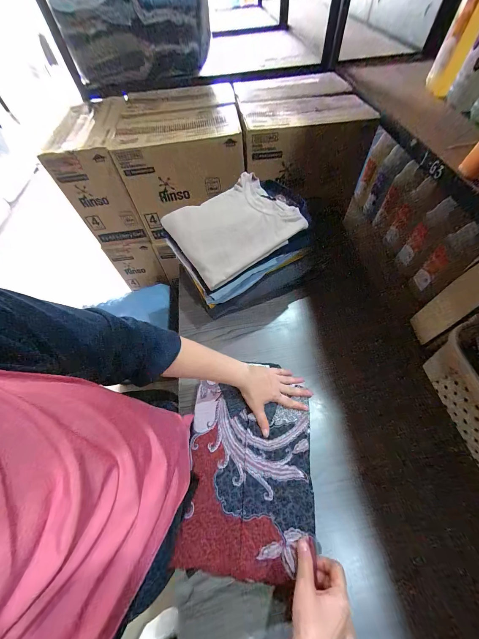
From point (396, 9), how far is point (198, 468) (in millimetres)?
2117

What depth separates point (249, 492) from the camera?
1.408ft

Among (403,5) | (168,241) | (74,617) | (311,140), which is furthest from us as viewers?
(403,5)

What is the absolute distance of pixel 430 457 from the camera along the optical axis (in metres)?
0.662

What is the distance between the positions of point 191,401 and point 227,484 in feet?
0.648

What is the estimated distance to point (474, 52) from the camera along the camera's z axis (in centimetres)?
62.1

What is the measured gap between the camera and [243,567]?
1.269 feet

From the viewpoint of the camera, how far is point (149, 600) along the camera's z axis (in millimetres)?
373

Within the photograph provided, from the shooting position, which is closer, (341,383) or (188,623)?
(188,623)

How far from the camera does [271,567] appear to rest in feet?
1.263

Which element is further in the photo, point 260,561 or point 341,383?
point 341,383

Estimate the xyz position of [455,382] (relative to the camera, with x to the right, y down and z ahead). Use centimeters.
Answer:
(55.0, 16.1, 60.2)

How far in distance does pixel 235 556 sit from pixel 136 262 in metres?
1.045

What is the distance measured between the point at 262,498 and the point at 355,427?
0.489 m

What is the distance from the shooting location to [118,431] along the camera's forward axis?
228 millimetres

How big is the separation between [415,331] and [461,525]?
1.738 ft

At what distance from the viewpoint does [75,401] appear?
20.5 centimetres

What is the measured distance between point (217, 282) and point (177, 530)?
0.470 metres

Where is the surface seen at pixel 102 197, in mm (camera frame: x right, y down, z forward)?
(-467, -417, 808)

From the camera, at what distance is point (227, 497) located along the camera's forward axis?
42.6cm

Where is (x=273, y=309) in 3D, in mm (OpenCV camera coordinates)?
(98, -28, 686)

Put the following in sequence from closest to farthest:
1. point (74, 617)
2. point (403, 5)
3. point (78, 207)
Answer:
point (74, 617) < point (78, 207) < point (403, 5)

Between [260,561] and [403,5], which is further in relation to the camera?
[403,5]
